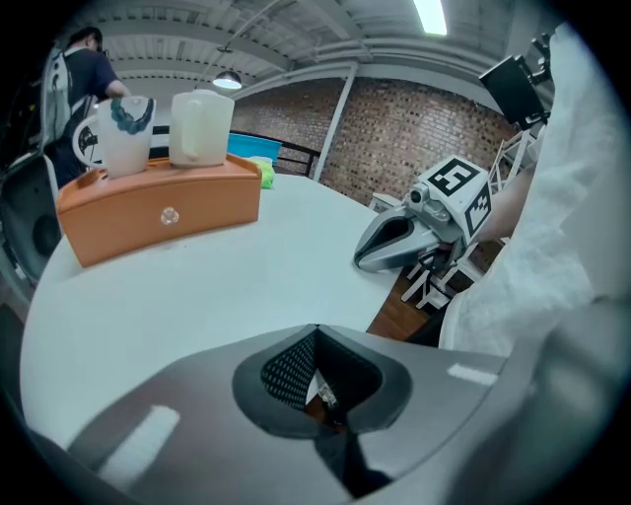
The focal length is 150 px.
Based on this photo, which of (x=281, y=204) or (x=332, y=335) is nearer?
(x=332, y=335)

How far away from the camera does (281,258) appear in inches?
6.75

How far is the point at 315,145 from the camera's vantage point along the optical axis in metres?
2.294

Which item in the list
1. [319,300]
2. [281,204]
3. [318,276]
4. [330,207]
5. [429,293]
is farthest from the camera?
[429,293]

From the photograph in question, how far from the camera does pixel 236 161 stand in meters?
0.219

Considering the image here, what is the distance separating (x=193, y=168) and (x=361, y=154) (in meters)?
2.305

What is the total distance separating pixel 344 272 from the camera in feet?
0.603

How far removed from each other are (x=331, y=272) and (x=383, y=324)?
3.943 feet

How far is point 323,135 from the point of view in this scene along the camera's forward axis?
2.141m

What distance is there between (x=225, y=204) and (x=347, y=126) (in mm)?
2548

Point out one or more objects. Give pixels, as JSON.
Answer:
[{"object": "box", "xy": [159, 208]}, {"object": "patterned cup", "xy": [122, 136]}, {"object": "white mug", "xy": [201, 127]}]

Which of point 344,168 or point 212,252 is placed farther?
point 344,168

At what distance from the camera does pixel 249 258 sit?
0.156 meters

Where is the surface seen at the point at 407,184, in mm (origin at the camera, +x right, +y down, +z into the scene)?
(1176, -837, 1631)

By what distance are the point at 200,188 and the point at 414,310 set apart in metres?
1.779

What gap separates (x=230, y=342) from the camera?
0.278 feet

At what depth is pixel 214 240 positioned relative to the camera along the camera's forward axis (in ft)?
0.531

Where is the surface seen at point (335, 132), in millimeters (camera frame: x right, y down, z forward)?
(320, -1851, 1967)
